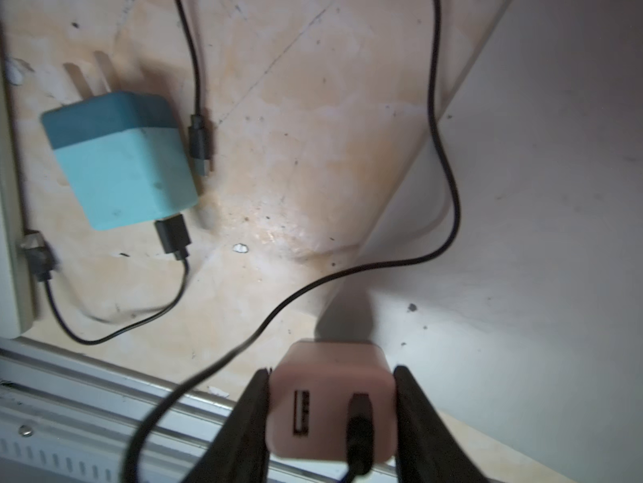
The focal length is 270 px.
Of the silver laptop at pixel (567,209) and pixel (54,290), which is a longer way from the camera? pixel (54,290)
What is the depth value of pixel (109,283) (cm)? 16.1
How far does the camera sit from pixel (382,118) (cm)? 11.2
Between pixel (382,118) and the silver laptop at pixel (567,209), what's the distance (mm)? 80
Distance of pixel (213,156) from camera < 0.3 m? yes
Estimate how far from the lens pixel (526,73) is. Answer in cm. 9.0
